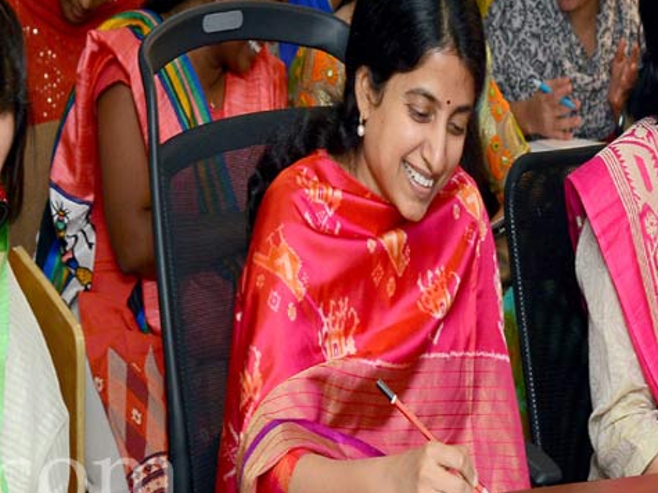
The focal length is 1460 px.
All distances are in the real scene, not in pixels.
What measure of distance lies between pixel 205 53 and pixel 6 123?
1147 mm

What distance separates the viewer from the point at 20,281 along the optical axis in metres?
2.04

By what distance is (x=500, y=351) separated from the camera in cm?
226

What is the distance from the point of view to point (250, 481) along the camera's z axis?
1.90 m

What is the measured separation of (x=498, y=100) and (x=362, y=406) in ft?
4.52

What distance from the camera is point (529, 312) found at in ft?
7.43

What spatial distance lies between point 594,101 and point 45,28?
4.49 feet

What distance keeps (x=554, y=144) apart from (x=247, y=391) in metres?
1.67

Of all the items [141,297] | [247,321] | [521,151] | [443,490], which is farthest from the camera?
[521,151]

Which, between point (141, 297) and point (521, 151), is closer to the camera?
point (141, 297)

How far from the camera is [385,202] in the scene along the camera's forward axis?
214 centimetres

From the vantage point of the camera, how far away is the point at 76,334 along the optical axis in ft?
6.31

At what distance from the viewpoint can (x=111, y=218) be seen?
2.73 m

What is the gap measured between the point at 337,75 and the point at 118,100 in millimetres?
418

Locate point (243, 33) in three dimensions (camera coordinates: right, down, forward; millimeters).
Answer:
(-133, -329, 2253)

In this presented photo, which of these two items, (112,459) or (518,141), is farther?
(518,141)

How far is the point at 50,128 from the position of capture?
314cm

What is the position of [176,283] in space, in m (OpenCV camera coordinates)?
(-0.21, 0.05, 2.04)

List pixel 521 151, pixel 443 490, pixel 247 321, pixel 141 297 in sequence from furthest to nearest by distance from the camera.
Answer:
pixel 521 151, pixel 141 297, pixel 247 321, pixel 443 490

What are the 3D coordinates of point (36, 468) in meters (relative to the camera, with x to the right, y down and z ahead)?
(-0.37, 0.28, 1.86)

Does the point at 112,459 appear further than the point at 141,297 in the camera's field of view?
No

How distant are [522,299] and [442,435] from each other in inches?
10.1

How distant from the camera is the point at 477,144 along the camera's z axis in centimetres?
239
